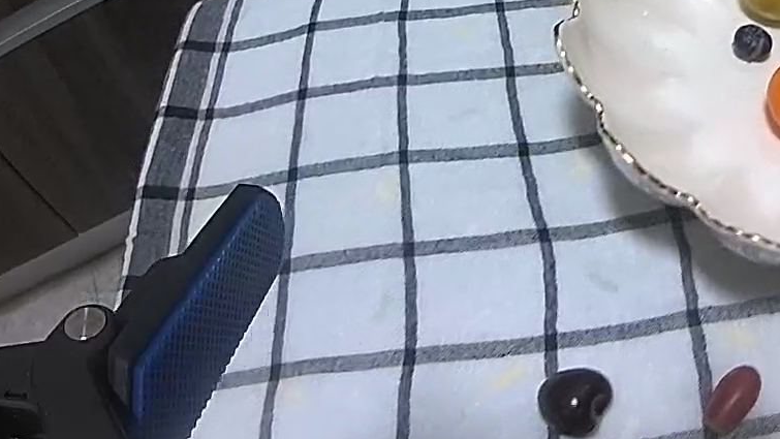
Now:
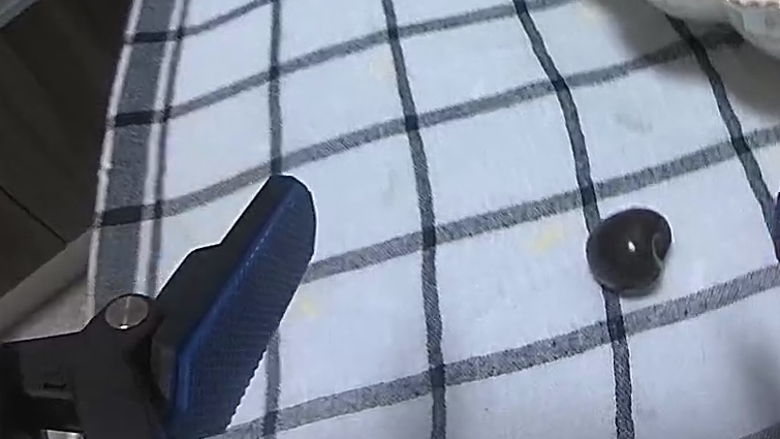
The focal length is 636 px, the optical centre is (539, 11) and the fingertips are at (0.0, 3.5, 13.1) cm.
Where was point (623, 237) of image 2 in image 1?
[569, 393]
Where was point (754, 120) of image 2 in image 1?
[711, 295]
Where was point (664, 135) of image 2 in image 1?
[628, 298]
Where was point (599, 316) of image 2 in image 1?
out of view
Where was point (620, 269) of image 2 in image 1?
[562, 418]
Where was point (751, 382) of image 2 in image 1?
out of view
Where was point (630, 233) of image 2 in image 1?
[576, 391]
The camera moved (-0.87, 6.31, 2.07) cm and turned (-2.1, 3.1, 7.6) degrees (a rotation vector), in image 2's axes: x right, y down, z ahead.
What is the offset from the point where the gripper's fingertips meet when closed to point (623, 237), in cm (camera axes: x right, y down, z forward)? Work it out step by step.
In image 1: (569, 393)
Lens distortion: too large to triangulate
Estimated depth ≈ 19.4 cm
Right of the camera ≈ 2.7 cm
Down from the camera ≈ 7.3 cm
Offset = (right, down, depth) − fingertips = (2.7, 7.3, 19.4) − (0.0, 3.5, 13.1) = (2.7, 3.8, 6.3) cm
Between the fingers? no
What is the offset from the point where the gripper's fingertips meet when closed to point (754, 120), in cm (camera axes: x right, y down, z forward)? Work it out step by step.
In image 1: (711, 295)
Lens distortion: too large to triangulate
Estimated depth ≈ 24.5 cm
Right of the camera ≈ 8.7 cm
Down from the camera ≈ 4.4 cm
Offset = (right, down, depth) − fingertips = (8.7, 4.4, 24.5) − (0.0, 3.5, 13.1) = (8.7, 0.9, 11.4) cm
Between the fingers? no
